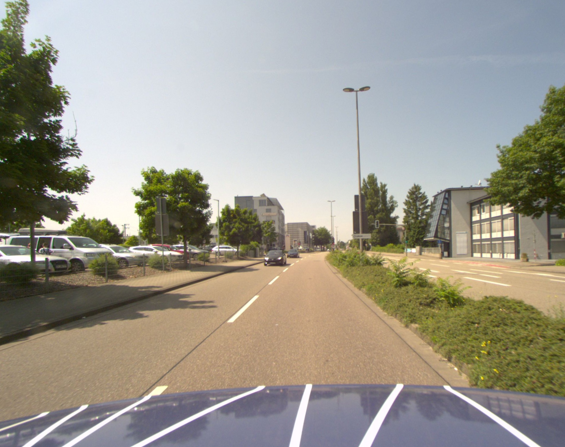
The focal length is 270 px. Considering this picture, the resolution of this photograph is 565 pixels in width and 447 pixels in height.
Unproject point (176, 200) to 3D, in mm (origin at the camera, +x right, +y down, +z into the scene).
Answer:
(-6699, -1359, 18373)

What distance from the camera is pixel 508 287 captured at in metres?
9.57

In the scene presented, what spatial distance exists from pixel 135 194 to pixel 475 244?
55802 millimetres

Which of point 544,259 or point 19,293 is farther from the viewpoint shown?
point 544,259

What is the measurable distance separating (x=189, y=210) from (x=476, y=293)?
17.8 metres

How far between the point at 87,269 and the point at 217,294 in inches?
335

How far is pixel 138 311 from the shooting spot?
25.0 ft

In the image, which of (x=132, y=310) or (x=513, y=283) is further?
(x=513, y=283)

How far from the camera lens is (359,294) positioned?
350 inches

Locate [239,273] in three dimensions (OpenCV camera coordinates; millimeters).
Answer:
(-2660, 3313, 17503)

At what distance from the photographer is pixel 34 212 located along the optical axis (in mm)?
9119

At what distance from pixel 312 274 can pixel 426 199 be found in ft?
199

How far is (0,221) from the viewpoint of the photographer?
326 inches

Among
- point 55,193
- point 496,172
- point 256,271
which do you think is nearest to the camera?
point 55,193

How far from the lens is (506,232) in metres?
38.8

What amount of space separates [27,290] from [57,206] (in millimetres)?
2980

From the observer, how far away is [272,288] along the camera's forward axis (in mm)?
10932

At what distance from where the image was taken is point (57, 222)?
33.5 feet

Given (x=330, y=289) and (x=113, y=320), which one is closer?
(x=113, y=320)

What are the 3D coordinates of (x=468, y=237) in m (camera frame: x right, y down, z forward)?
(36.71, 2.70, 49.15)

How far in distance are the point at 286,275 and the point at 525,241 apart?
132ft

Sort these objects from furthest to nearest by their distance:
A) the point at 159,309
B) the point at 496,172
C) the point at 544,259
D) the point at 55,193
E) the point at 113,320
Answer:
the point at 544,259
the point at 496,172
the point at 55,193
the point at 159,309
the point at 113,320

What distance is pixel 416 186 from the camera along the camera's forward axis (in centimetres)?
6689
